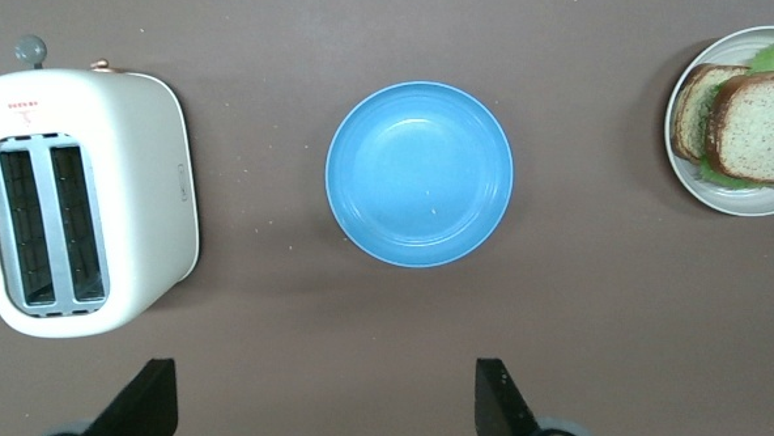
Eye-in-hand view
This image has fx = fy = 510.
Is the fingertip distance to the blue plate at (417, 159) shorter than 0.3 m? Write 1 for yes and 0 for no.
0
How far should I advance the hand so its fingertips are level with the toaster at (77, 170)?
0.282 m ahead.
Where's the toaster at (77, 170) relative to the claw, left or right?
Going by the photo, left.
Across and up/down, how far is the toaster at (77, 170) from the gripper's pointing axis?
You'd move 0.238 m to the left and 0.043 m up.
